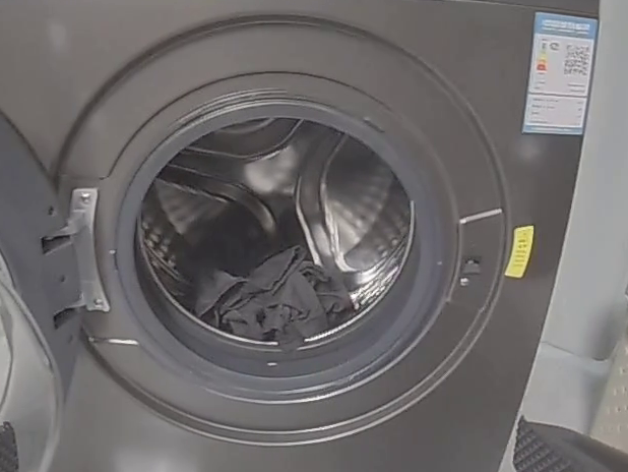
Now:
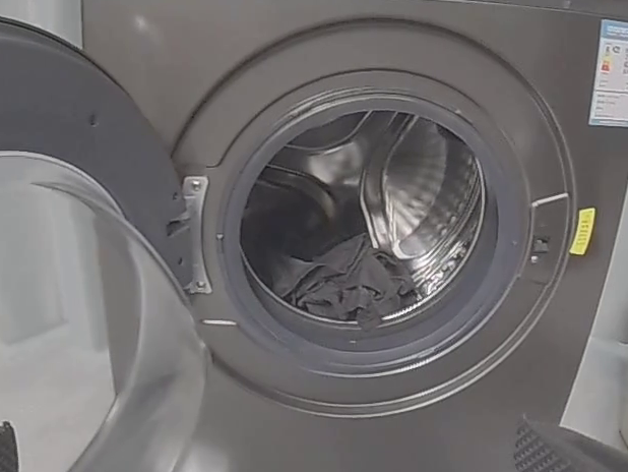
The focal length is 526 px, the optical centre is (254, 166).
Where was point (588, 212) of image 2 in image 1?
[526, 229]
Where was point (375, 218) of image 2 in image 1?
[315, 229]
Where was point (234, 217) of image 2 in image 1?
[127, 231]
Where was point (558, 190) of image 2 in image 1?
[490, 205]
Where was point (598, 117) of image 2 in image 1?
[534, 124]
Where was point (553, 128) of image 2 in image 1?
[481, 137]
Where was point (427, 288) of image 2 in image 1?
[357, 308]
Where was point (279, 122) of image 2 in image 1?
[169, 131]
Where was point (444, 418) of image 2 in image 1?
[370, 449]
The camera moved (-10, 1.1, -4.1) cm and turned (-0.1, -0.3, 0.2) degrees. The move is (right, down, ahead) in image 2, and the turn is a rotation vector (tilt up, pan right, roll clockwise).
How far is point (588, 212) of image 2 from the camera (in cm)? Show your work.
Match in image 1: (526, 229)
Lens distortion: too large to triangulate
Depth by eye: about 52.3 cm
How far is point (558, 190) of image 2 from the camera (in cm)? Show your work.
Match in image 1: (490, 205)
Lens distortion: too large to triangulate
Depth by eye: about 52.5 cm
